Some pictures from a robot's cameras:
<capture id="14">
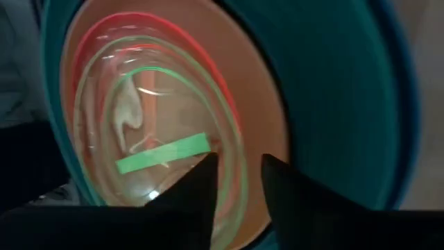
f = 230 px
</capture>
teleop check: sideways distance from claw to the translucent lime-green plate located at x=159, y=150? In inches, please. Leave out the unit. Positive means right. -2.2
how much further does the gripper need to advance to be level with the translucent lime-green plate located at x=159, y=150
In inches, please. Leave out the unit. 2.0
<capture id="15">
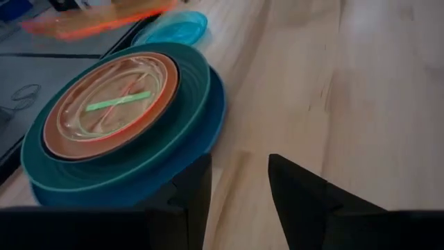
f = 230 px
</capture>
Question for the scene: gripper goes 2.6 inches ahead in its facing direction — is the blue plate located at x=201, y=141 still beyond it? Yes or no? yes
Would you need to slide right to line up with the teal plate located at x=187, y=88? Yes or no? no
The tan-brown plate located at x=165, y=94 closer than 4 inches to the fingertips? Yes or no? no
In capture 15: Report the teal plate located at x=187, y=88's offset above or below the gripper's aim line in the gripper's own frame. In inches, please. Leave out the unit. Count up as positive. +0.2
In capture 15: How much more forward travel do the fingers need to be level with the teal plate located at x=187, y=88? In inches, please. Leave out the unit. 7.5
